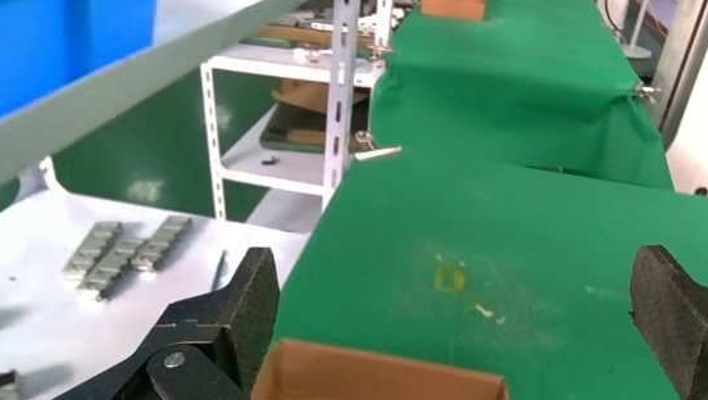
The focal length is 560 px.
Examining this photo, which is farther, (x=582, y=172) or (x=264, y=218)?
(x=264, y=218)

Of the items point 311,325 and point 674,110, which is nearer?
point 311,325

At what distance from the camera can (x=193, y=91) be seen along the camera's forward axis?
294.5cm

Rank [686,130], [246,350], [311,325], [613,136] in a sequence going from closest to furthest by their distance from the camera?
1. [246,350]
2. [311,325]
3. [613,136]
4. [686,130]

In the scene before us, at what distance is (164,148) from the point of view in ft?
7.98

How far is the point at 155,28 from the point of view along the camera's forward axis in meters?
0.33

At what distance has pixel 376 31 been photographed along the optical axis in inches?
54.54

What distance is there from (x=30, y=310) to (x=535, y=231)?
0.61 meters

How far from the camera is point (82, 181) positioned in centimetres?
218.0

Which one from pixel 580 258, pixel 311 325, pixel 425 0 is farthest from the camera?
pixel 425 0

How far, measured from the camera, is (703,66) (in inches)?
63.50

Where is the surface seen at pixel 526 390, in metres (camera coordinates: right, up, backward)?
(0.151, -0.167, -0.468)

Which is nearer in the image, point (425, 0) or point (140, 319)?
point (140, 319)

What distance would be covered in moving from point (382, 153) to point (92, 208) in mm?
446

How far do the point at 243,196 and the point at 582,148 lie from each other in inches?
50.11

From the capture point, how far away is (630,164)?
124.8 cm

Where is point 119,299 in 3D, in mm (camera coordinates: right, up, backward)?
(-287, -124, -718)

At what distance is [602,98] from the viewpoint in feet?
4.01

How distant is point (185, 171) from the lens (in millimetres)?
2276

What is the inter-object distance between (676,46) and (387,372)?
1740 mm

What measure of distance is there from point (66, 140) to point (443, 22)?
4.372ft

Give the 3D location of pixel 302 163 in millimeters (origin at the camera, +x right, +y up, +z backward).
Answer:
(-151, 109, -1721)

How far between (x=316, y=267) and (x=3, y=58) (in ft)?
1.35
